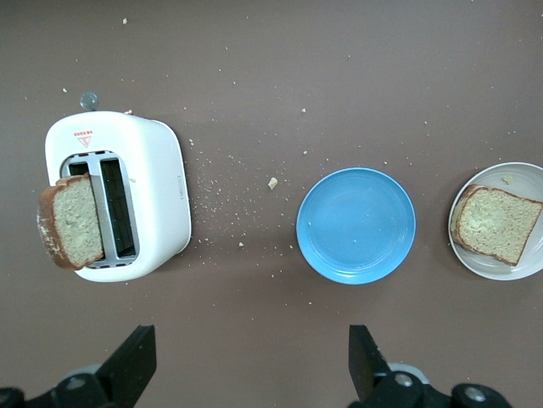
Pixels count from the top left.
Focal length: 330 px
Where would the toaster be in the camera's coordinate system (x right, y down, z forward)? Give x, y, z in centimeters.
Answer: (-18.0, -6.7, 40.6)
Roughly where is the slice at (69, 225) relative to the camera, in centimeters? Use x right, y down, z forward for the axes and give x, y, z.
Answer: (-23.4, 2.0, 37.1)
